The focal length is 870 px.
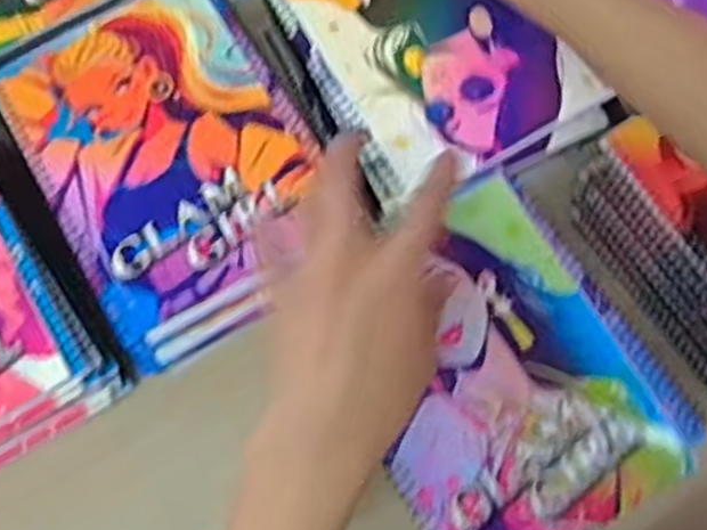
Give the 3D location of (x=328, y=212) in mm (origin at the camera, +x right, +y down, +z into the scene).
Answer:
(-11, -25, 403)

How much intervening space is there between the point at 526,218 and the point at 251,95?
0.187 meters

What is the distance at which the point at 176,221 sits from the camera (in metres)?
0.526

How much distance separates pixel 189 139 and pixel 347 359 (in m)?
0.231

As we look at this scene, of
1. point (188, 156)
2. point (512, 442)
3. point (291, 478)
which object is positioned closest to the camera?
point (291, 478)

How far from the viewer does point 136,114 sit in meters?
0.545

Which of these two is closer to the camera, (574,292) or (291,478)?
(291,478)

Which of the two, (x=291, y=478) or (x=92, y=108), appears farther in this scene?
(x=92, y=108)

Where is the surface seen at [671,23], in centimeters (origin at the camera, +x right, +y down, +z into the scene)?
(14.0, -10.7, 37.5)

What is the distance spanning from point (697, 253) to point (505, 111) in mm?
144

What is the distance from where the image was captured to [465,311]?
19.80 inches

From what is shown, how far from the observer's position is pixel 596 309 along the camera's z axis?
0.503 meters

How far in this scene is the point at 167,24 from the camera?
0.561m

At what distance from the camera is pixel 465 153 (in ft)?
1.716

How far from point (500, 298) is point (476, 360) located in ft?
0.130

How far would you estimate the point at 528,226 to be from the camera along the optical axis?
0.522m

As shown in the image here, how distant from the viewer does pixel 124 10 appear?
22.34 inches

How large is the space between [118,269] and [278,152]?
0.387ft

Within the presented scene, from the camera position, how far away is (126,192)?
0.530m

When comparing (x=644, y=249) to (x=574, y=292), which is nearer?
(x=574, y=292)

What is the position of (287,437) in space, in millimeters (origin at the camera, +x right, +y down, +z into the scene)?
(-26, 68, 350)

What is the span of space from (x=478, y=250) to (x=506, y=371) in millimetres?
73

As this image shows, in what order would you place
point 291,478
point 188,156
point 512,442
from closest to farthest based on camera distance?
point 291,478 < point 512,442 < point 188,156
